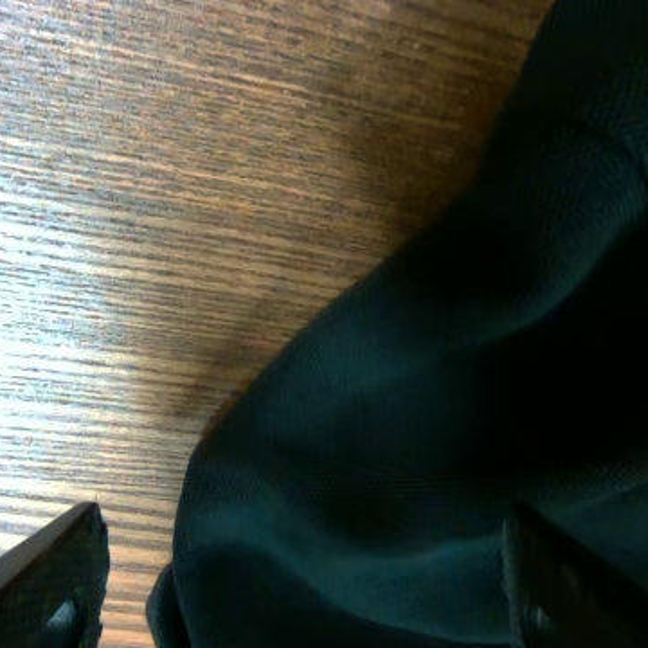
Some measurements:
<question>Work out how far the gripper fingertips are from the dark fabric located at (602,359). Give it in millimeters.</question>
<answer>58 mm</answer>
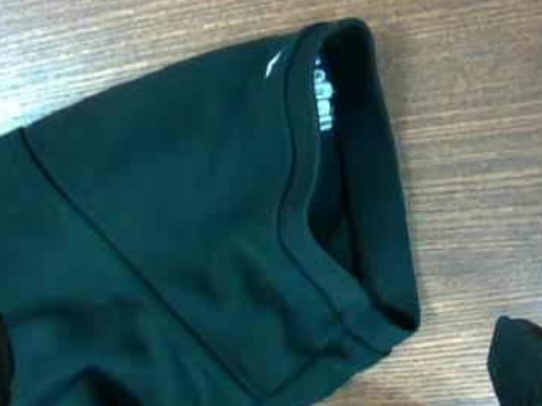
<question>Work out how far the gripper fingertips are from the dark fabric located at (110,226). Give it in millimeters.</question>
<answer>147 mm</answer>
